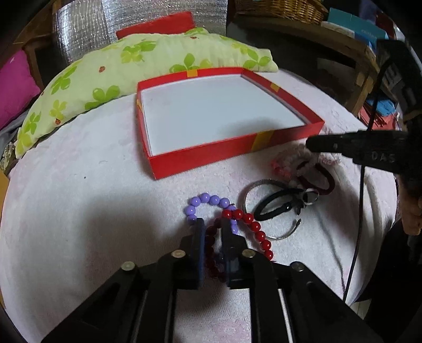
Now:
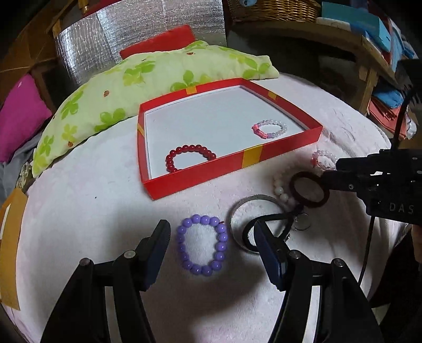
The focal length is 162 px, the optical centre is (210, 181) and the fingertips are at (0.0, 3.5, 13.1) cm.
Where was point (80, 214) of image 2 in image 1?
[68, 196]
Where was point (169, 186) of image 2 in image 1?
[174, 165]
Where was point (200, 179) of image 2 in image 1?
[208, 159]
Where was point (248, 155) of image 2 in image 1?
[257, 139]
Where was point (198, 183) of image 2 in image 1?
[205, 164]
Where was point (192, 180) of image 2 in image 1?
[200, 160]
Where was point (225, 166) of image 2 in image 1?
[234, 148]
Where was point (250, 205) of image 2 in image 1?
[261, 189]
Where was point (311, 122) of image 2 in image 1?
[313, 117]
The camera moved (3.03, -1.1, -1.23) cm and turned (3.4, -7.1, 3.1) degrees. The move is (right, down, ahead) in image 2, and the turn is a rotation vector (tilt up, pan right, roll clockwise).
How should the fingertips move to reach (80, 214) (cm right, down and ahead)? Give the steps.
Same point in image 1: (68, 196)
Lens distortion: significant, but it mostly cancels in the depth
With the camera's turn undone = (68, 196) rotated by (-3.4, 7.1, -3.1) degrees = (100, 210)
Shift in x = 100 - 80 = 20 px
Pixels from centre = 100 - 210 = -110 px
Depth = (focal length · move right - pixels from centre · move ahead) / shift = (162 · 3.03 - (-110) · (-1.23)) / 20 = (490.86 - 135.3) / 20 = 355.56 / 20 = 17.8 cm
Right of the camera ≈ -19.2 cm
Down from the camera ≈ 4.9 cm
From the fingertips = (right, down, depth) - fingertips = (-19.2, 4.9, 17.8) - (0.0, 3.5, 13.1) = (-19.2, 1.4, 4.7) cm
If I closed now, would that point be between the fingertips? no
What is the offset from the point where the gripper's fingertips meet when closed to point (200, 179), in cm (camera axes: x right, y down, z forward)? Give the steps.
Same point in image 1: (208, 159)
Lens distortion: small
With the camera's turn undone = (208, 159) rotated by (-3.4, 7.1, -3.1) degrees = (227, 168)
Shift in x = 227 - 200 = 27 px
Pixels from centre = 227 - 210 = 17 px
Depth = (focal length · move right - pixels from centre · move ahead) / shift = (162 · 3.03 - 17 · (-1.23)) / 27 = (490.86 - (-20.91)) / 27 = 511.77 / 27 = 19.0 cm
Right of the camera = (x - centre x) · depth / focal length = (200 - 210) · 19.0 / 162 = -1.2 cm
Down from the camera = (y - centre y) · depth / focal length = (179 - 181) · 19.0 / 162 = -0.2 cm
From the fingertips = (right, down, depth) - fingertips = (-1.2, -0.2, 19.0) - (0.0, 3.5, 13.1) = (-1.2, -3.7, 5.9) cm
If I closed now, would that point be between the fingertips? no
